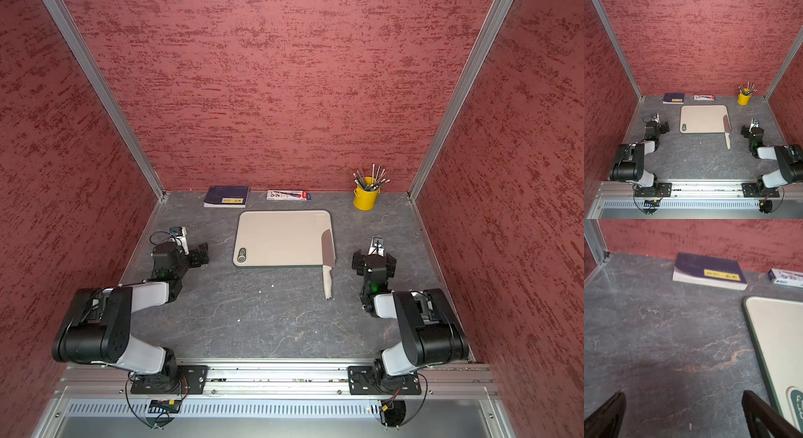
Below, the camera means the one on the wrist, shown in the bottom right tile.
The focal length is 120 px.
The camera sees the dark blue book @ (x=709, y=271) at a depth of 326 mm.
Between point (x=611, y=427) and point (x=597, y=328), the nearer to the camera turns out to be point (x=611, y=427).
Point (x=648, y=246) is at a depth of 360 mm.
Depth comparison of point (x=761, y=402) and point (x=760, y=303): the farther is point (x=760, y=303).
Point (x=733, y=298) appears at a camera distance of 301 mm.
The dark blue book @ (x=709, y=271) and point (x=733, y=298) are 95 mm apart.
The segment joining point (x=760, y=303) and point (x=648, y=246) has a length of 349 mm.
